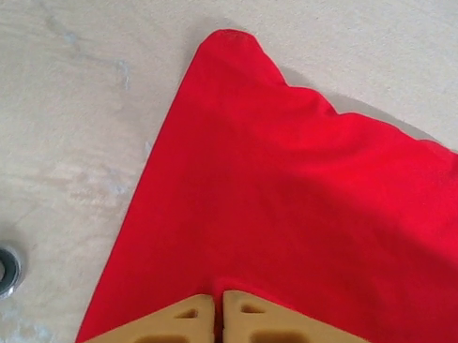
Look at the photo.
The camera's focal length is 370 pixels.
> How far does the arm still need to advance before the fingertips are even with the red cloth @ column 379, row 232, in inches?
Approximately 4.4 inches
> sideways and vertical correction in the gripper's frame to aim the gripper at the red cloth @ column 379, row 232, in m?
Right 0.097 meters / down 0.054 meters
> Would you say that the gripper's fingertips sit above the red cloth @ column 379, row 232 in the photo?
No
